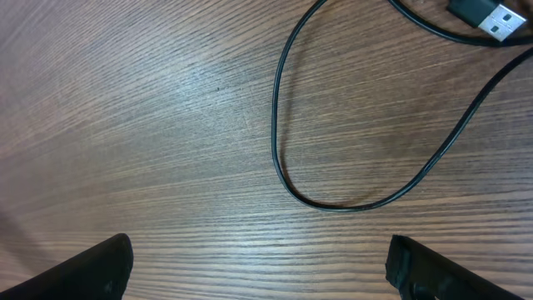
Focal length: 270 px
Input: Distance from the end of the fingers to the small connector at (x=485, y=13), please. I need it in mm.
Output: Something like 139 millimetres.
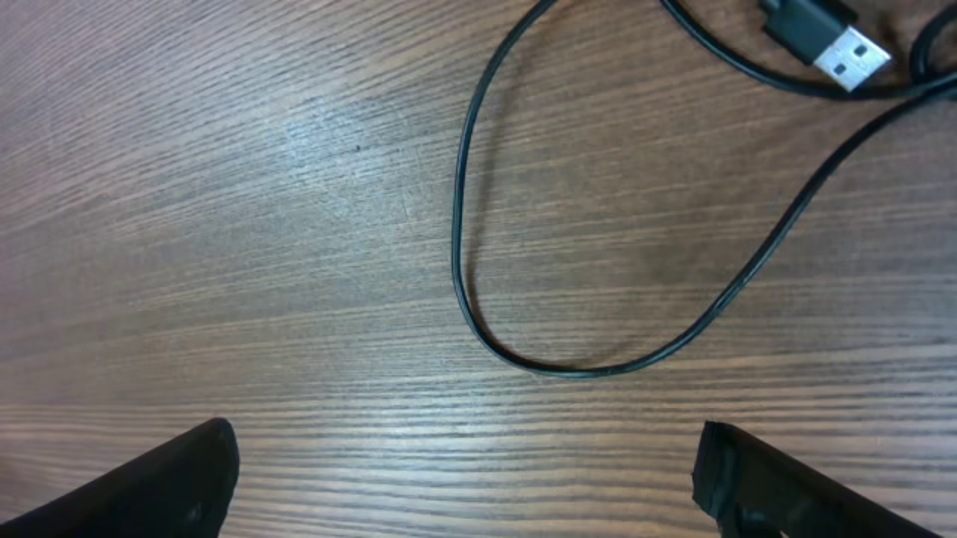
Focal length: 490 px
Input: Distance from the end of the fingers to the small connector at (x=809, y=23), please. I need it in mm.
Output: Something like 135 millimetres.
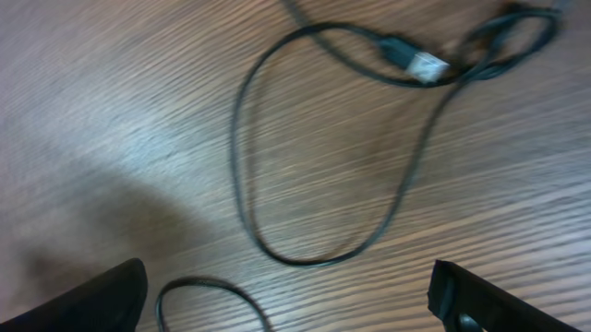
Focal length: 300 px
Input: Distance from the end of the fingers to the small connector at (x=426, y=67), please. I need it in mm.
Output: Something like 117 millimetres.
